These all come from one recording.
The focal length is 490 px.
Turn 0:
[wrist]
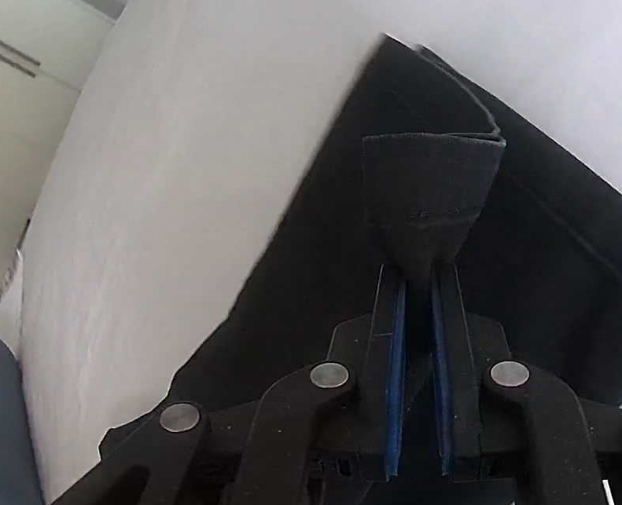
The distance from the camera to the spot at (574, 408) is 6.6 cm.
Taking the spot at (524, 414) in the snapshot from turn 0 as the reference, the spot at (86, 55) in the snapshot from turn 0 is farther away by 217.6 cm.
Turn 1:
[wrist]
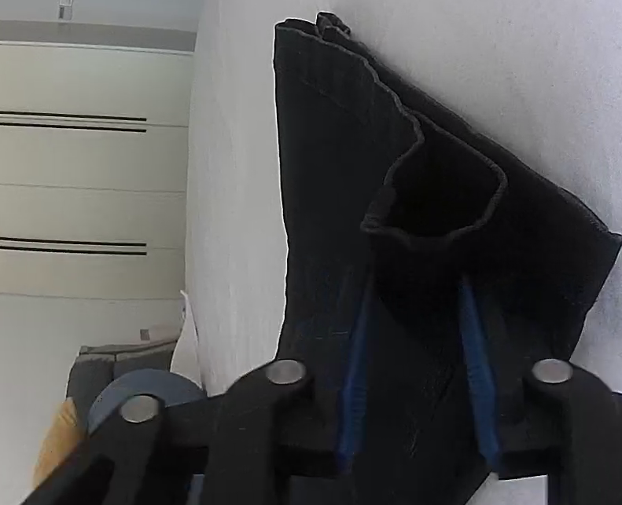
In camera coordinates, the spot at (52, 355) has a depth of 270.7 cm.
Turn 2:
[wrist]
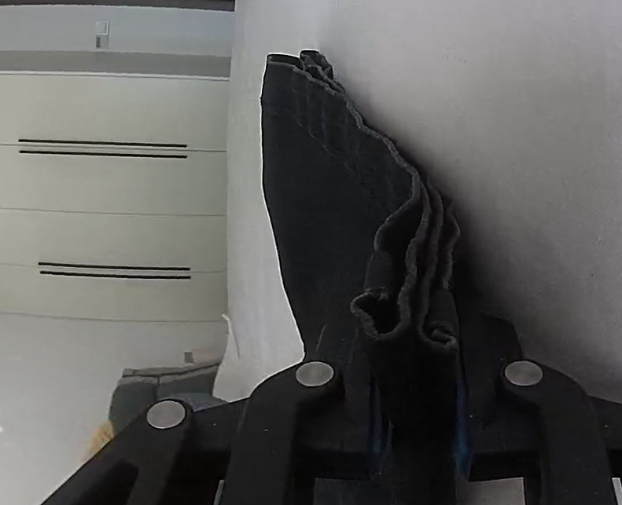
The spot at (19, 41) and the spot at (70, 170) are 99.2 cm apart.
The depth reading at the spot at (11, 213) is 263.0 cm.
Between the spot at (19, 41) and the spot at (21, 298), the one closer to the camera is the spot at (19, 41).
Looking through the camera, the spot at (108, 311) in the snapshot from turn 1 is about 312.4 cm away.
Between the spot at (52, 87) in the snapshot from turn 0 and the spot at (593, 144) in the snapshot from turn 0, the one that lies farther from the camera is the spot at (52, 87) in the snapshot from turn 0.
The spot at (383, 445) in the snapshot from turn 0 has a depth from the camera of 7.1 cm.
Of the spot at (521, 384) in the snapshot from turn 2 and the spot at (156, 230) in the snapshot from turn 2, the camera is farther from the spot at (156, 230) in the snapshot from turn 2.
